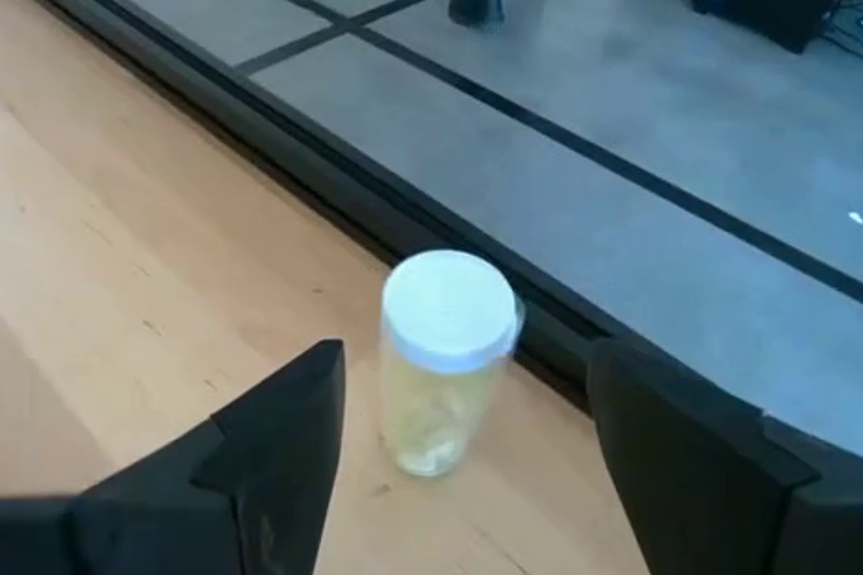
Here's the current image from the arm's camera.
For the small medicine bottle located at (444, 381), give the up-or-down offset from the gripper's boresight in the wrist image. 0.8 centimeters down in the tool frame.
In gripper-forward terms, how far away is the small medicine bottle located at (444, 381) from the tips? 0.8 centimeters or so.
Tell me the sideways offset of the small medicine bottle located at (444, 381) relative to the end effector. Approximately 0.6 centimeters to the left.
